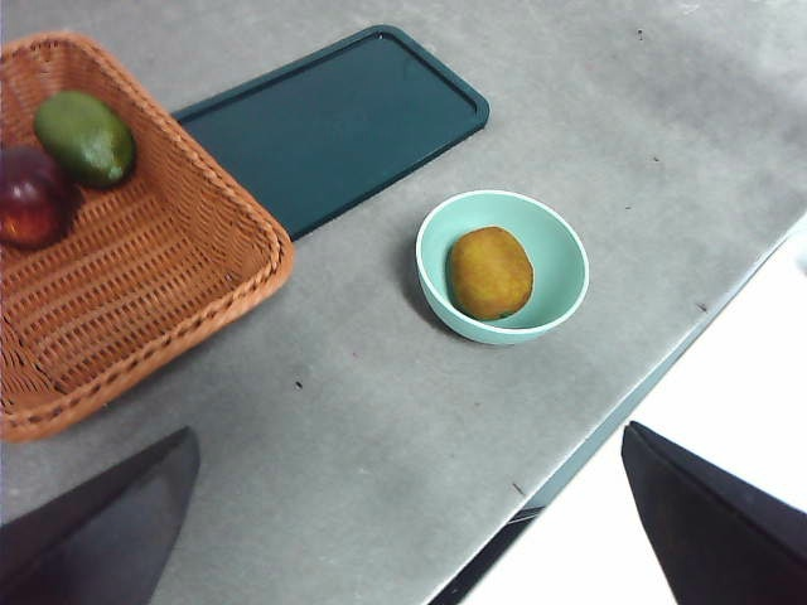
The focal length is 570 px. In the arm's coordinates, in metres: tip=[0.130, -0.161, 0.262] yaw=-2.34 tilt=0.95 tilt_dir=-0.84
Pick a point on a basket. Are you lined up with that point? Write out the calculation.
Basket: at (172, 252)
Where the gripper would land if it went straight down: (374, 595)
Error right in the image: about -0.153 m
Error up in the image: about 0.216 m
Image right, in the arm's axes = (cos(yaw), sin(yaw)) = (cos(-2.34), sin(-2.34)) = (-0.696, -0.718)
Image up, in the arm's axes = (-sin(yaw), cos(yaw)) = (0.718, -0.696)
Move = error right * image right + error up * image up = -0.153 * (-0.696, -0.718) + 0.216 * (0.718, -0.696) = (0.262, -0.040) m
Target = tip + move = (0.130, -0.161) + (0.262, -0.040) = (0.392, -0.201) m
Length of the move = sqrt(0.262^2 + (-0.040)^2) = 0.265 m
Lined up (within 0.02 m)? 0.265 >= 0.02, so no
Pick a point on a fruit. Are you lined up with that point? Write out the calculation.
Fruit: at (488, 264)
Where the gripper would land if it went straight down: (374, 595)
Error right in the image: about 0.070 m
Error up in the image: about 0.200 m
Image right, in the arm's axes = (cos(yaw), sin(yaw)) = (cos(-2.34), sin(-2.34)) = (-0.696, -0.718)
Image up, in the arm's axes = (-sin(yaw), cos(yaw)) = (0.718, -0.696)
Move = error right * image right + error up * image up = 0.070 * (-0.696, -0.718) + 0.200 * (0.718, -0.696) = (0.095, -0.189) m
Target = tip + move = (0.130, -0.161) + (0.095, -0.189) = (0.225, -0.350) m
Length of the move = sqrt(0.095^2 + (-0.189)^2) = 0.212 m
Lined up (within 0.02 m)? 0.212 >= 0.02, so no
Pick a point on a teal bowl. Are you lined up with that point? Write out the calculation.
Teal bowl: at (552, 246)
Where the gripper would land if it went straight down: (374, 595)
Error right in the image: about 0.122 m
Error up in the image: about 0.227 m
Image right, in the arm's axes = (cos(yaw), sin(yaw)) = (cos(-2.34), sin(-2.34)) = (-0.696, -0.718)
Image up, in the arm's axes = (-sin(yaw), cos(yaw)) = (0.718, -0.696)
Move = error right * image right + error up * image up = 0.122 * (-0.696, -0.718) + 0.227 * (0.718, -0.696) = (0.078, -0.246) m
Target = tip + move = (0.130, -0.161) + (0.078, -0.246) = (0.208, -0.407) m
Length of the move = sqrt(0.078^2 + (-0.246)^2) = 0.258 m
Lined up (within 0.02 m)? 0.258 >= 0.02, so no
